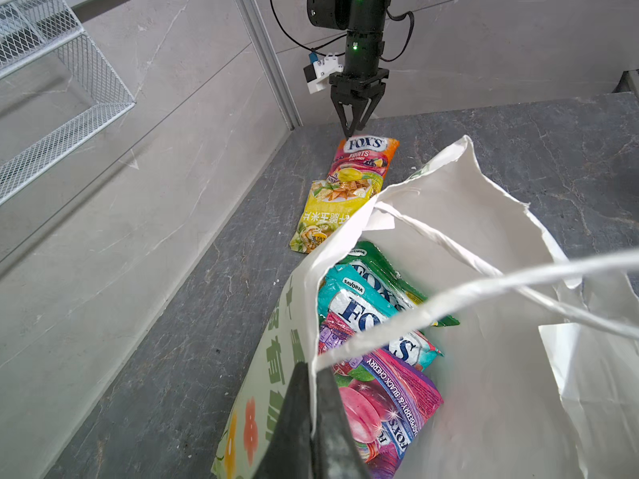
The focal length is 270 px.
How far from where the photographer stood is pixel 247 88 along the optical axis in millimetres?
671

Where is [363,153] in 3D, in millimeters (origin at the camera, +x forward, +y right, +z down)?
(536, 88, -164)

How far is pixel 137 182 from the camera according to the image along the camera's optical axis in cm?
47.9

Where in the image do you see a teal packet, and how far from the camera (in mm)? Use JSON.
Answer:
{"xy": [348, 298], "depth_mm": 228}

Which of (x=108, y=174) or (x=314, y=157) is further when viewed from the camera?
(x=314, y=157)

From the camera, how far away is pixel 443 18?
0.530m

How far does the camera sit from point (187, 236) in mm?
574

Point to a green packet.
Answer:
[376, 258]

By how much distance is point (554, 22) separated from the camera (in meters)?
0.478

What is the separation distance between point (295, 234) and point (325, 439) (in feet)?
1.395

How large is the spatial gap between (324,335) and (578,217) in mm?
379

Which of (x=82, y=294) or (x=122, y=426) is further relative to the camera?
(x=82, y=294)

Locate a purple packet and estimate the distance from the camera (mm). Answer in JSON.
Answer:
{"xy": [394, 394], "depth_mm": 213}

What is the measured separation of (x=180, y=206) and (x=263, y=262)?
8.64 inches

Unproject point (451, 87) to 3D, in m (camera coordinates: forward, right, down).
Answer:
(0.616, 0.305, -0.331)

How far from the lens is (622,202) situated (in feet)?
1.163

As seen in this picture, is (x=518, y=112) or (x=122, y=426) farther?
(x=518, y=112)

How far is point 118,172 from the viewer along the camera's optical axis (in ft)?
1.481

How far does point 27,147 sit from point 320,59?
460 mm

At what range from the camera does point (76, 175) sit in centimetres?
40.5
